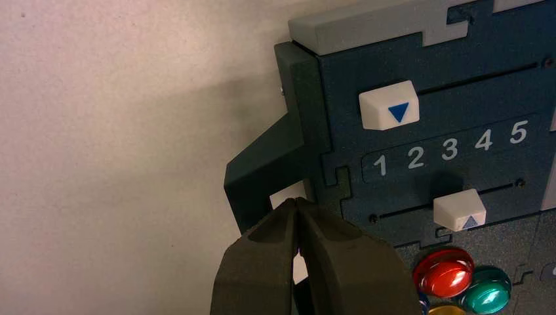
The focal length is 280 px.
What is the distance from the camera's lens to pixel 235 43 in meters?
0.170

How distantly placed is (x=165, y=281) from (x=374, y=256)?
0.246 m

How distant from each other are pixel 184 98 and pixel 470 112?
15.5cm

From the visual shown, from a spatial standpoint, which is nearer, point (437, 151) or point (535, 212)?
point (437, 151)

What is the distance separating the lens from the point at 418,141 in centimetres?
11.3

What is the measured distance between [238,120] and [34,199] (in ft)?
0.541

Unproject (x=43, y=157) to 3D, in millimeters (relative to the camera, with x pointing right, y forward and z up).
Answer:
(-161, 194, 0)

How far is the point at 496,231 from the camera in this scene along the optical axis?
0.142 m

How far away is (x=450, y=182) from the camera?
124 millimetres

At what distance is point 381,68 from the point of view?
0.319ft

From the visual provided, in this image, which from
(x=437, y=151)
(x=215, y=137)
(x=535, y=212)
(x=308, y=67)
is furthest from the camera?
(x=215, y=137)

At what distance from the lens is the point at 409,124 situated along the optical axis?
0.356 ft

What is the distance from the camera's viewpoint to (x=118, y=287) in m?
0.255

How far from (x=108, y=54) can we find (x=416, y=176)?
18.0 centimetres

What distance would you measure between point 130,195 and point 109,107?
69mm

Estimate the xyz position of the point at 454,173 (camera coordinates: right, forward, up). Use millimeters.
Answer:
(77, 122, -7)

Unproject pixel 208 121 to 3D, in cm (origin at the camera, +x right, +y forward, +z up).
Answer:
(-4.6, 19.1, 2.5)

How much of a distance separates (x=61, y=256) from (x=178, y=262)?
9.5cm

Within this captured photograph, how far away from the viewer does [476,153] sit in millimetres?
119

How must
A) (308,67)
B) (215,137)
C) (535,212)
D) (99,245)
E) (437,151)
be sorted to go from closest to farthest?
(308,67) → (437,151) → (535,212) → (215,137) → (99,245)

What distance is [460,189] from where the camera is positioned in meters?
0.127

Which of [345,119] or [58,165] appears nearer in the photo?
[345,119]

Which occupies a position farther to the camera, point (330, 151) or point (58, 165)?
point (58, 165)
